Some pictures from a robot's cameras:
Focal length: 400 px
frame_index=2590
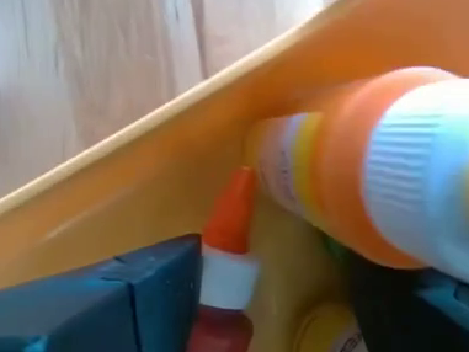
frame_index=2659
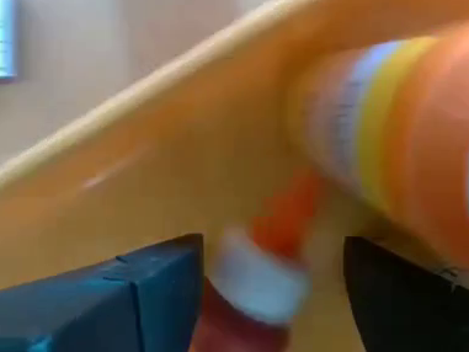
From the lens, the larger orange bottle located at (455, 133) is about 0.053 m away.
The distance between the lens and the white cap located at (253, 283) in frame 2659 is 0.104 m.
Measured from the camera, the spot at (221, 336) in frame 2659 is 0.105 m away.
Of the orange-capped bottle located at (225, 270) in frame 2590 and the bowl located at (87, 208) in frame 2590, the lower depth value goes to the orange-capped bottle.
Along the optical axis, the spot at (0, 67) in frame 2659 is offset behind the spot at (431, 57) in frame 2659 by 0.037 m.
